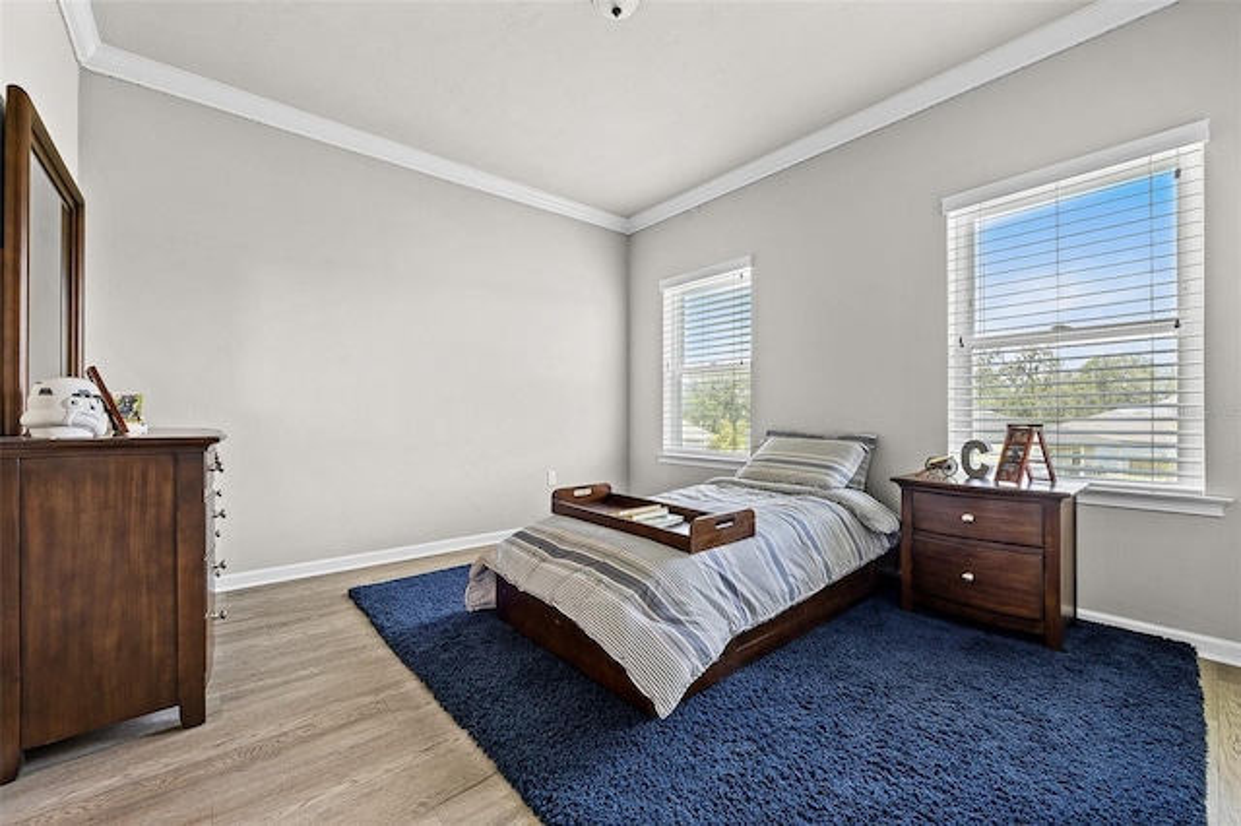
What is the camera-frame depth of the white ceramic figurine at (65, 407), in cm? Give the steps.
Opposite edges: (20, 420), (109, 420)
Real size parallel to the image plane ≈ 26.4 cm
Size in pixels = 109 − 20 = 89 px
Focal length ≈ 530 px
Distance = focal length × real size / size in pixels = 530 × 26.4 / 89 = 157.2 cm
